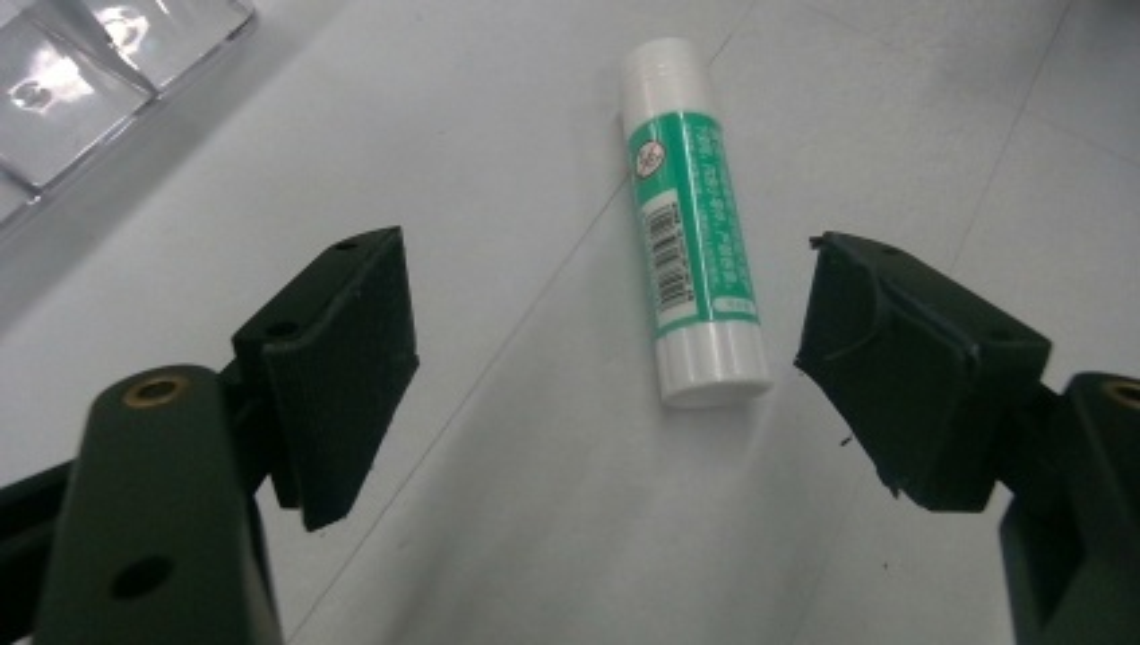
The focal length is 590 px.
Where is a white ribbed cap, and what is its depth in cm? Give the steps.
Pixel: (668, 87)
Endpoints: (623, 92), (706, 71)
Apparent size = √((706 − 623)² + (92 − 71)²) = 86 px
Physical size ≈ 2.3 cm
Distance from the camera = focal length × physical size ÷ apparent size = 590 × 2.3 ÷ 86 = 15.8 cm
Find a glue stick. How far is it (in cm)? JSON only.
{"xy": [703, 299], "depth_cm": 13.1}
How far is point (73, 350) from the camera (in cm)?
14.4
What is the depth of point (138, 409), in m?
0.068
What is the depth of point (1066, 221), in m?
0.174
